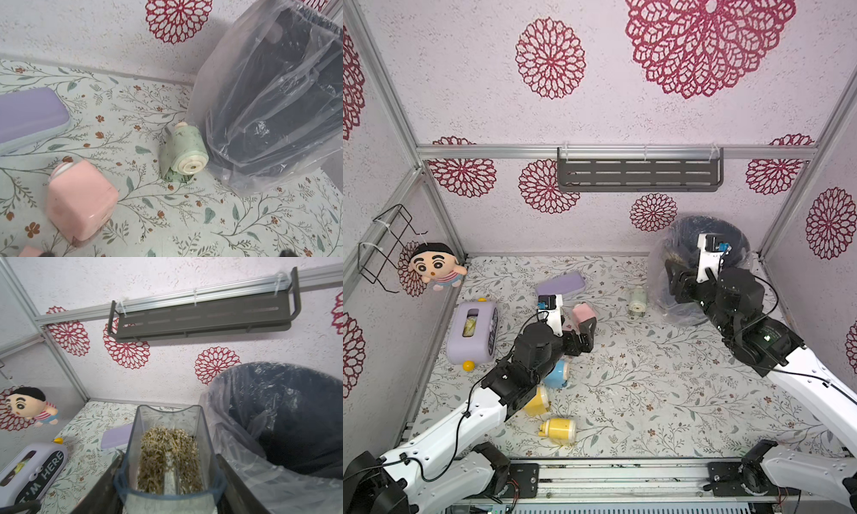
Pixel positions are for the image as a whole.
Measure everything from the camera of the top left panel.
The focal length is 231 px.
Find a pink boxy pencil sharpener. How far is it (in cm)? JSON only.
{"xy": [82, 203], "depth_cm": 24.0}
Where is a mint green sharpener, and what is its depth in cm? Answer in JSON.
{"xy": [184, 153], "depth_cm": 35.5}
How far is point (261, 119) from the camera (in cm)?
34.7
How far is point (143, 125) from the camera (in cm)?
46.1
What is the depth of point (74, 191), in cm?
24.6
